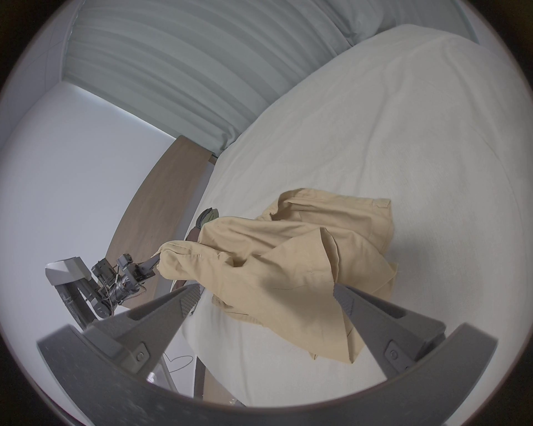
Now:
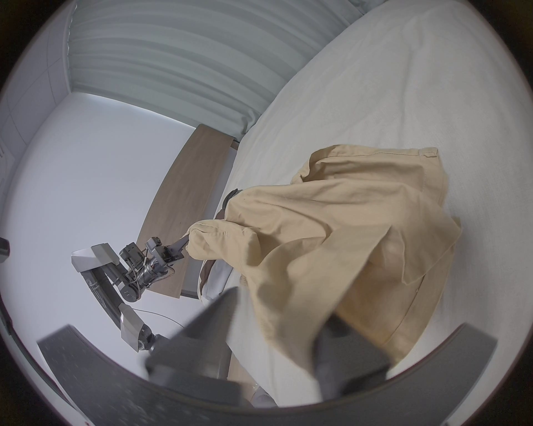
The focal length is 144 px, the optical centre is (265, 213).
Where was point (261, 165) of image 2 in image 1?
[236, 188]
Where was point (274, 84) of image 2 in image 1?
[256, 106]
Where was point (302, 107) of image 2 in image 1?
[279, 137]
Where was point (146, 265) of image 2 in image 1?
[117, 282]
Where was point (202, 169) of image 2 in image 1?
[177, 182]
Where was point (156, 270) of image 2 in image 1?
[128, 288]
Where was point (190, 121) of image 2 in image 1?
[171, 131]
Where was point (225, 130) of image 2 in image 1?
[205, 145]
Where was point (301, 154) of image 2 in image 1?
[272, 184]
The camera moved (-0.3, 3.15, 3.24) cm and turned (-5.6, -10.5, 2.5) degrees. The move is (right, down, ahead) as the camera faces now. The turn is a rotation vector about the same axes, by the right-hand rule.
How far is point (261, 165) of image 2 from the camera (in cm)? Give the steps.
In image 1: (236, 188)
Lens distortion: small
Without the rotation = (236, 188) rotated by (5.6, 10.5, -2.5) degrees = (261, 175)
Parallax in y = 175 − 165 = 10 px
Pixels from centre = 175 − 213 = -38 px
Depth = (focal length × move down − pixels from centre × move ahead) / parallax = (144 × 3.15 − (-38) × 3.24) / 10 = (453.6 − (-123.12)) / 10 = 576.72 / 10 = 57.7 cm
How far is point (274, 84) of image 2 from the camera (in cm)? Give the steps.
In image 1: (256, 106)
Lens distortion: too large to triangulate
Depth ≈ 86.6 cm
